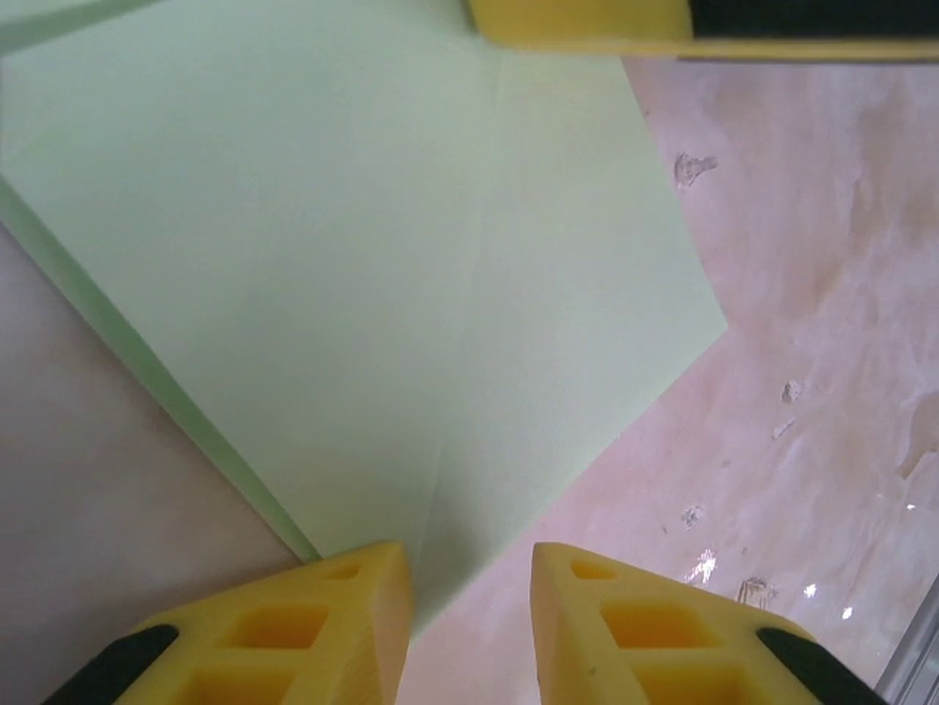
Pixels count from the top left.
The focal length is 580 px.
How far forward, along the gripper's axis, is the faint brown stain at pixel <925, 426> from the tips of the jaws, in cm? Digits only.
10.9
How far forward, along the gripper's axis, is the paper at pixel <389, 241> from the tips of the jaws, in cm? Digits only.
1.4
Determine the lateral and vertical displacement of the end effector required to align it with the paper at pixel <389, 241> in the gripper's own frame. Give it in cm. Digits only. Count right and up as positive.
(-1.1, 5.0)
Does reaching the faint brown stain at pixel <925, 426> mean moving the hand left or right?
right
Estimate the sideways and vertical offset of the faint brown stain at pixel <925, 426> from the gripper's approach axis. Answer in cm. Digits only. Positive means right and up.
(16.8, -4.2)
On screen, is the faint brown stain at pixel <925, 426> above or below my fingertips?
above
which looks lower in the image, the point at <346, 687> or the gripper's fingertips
the point at <346, 687>
